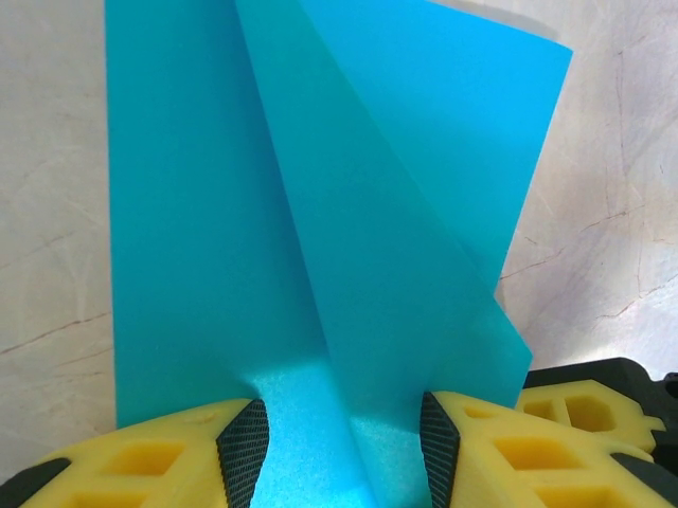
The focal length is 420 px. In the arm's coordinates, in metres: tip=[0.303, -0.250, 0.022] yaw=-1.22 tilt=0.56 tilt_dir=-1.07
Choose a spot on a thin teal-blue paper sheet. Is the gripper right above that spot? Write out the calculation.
Thin teal-blue paper sheet: pixel (298, 265)
Where the gripper would land: (336, 412)
Offset right in the picture ≈ -0.006 m
Offset up in the picture ≈ 0.035 m
Picture right, in the arm's axes = (cos(yaw), sin(yaw)) = (cos(-1.22), sin(-1.22)) = (0.344, -0.939)
Picture up, in the arm's axes = (-sin(yaw), cos(yaw)) = (0.939, 0.344)
Move = offset right × picture right + offset up × picture up = -0.006 × (0.344, -0.939) + 0.035 × (0.939, 0.344) = (0.031, 0.018) m
Goal = tip + move = (0.303, -0.250) + (0.031, 0.018) = (0.334, -0.232) m
Length of the move = √(0.031² + 0.018²) = 0.036 m
Lined up (within 0.02 m)? 0.036 ≥ 0.02, so no
